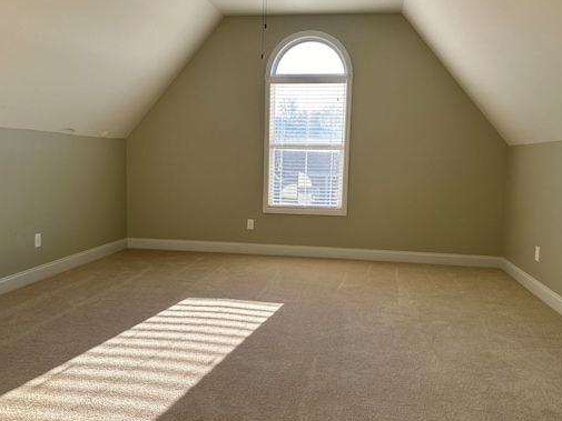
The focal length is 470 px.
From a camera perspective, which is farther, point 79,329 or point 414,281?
point 414,281

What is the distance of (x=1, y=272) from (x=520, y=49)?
4.25m

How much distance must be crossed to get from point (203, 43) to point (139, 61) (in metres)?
1.09

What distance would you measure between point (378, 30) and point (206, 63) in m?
1.98

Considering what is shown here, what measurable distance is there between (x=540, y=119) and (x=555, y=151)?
0.30 meters

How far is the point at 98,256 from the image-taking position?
515 cm

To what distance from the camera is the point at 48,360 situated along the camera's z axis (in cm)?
258

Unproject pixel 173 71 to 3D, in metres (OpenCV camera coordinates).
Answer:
(-1.22, -1.57, 5.32)

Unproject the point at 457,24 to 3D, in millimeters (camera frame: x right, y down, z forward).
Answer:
(1450, -1523, 3837)

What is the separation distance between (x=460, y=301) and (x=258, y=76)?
3.25 m

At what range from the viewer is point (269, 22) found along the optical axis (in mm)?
5283

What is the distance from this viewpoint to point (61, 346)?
278cm

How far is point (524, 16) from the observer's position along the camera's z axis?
2865mm

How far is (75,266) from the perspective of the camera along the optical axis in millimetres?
4724

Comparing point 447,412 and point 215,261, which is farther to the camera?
point 215,261

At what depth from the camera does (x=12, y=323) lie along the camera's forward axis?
311 cm

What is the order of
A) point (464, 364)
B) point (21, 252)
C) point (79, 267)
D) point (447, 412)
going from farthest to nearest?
point (79, 267)
point (21, 252)
point (464, 364)
point (447, 412)

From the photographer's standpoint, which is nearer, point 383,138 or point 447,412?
point 447,412

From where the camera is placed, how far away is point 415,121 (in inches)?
202

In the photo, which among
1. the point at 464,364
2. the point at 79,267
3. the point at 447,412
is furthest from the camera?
the point at 79,267

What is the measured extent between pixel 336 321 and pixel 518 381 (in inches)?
48.2

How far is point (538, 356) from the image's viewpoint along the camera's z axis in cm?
277

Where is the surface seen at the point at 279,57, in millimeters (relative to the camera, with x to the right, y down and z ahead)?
(-12, -1749, 5346)
